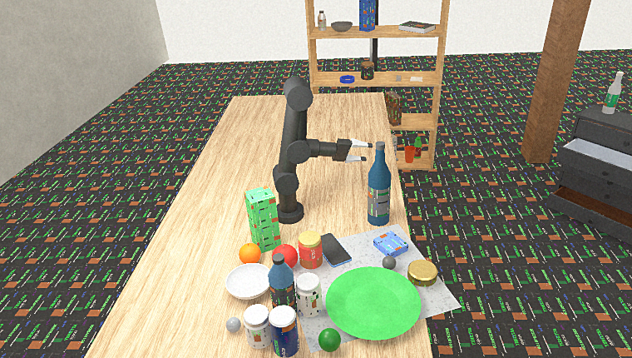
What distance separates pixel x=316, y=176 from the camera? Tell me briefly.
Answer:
Looks like 1.80 metres.
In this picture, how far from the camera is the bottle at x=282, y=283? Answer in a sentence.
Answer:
The depth is 1.12 metres.
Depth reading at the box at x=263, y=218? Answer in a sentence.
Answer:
The camera is 1.36 metres from the box at x=263, y=218.
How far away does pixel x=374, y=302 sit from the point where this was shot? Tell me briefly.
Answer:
Around 1.22 metres.
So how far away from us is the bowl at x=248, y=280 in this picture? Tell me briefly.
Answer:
Roughly 1.32 metres.
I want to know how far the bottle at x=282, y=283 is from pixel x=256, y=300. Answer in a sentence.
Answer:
The distance is about 0.18 metres.
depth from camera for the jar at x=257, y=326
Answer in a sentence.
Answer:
I'd estimate 1.07 metres.
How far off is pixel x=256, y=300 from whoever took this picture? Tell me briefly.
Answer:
Maybe 1.26 metres.
